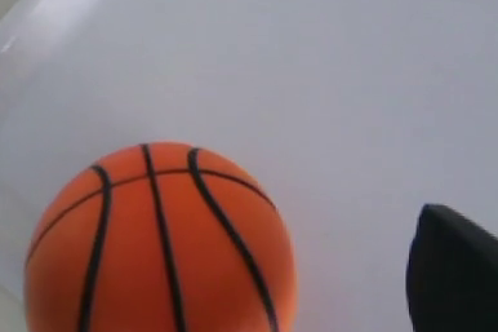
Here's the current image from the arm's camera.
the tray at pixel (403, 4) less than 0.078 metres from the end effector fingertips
no
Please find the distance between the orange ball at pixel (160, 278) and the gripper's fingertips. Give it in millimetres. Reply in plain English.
The orange ball at pixel (160, 278) lies roughly 8 millimetres from the fingertips.
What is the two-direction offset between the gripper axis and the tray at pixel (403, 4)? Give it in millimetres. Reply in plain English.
The in-plane displacement from the gripper axis to the tray at pixel (403, 4) amounts to 63 millimetres right and 27 millimetres up.
